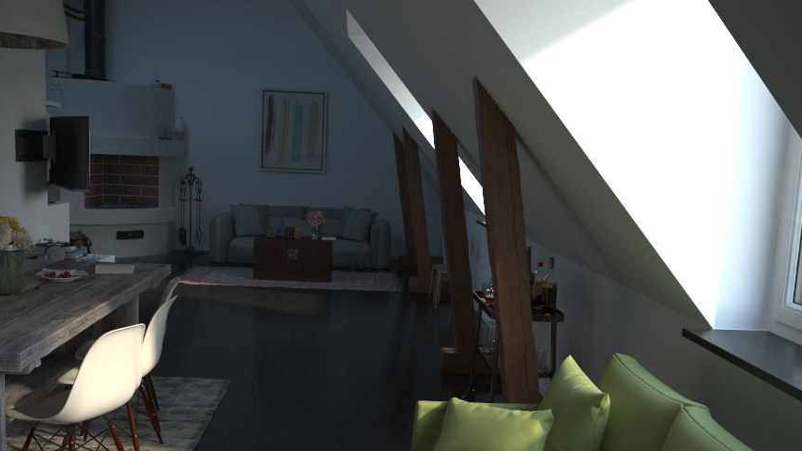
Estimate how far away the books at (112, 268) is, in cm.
480.7
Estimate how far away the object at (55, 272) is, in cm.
458.6
